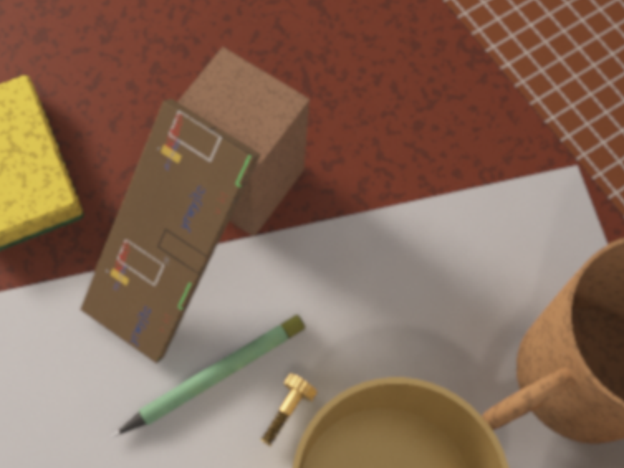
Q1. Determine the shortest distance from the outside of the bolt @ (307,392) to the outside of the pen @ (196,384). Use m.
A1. 0.019 m

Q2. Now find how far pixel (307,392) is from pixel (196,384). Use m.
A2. 0.064 m

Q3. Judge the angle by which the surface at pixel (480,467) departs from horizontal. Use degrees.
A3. 87°

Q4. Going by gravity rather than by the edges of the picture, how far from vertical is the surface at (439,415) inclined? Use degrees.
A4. 3°

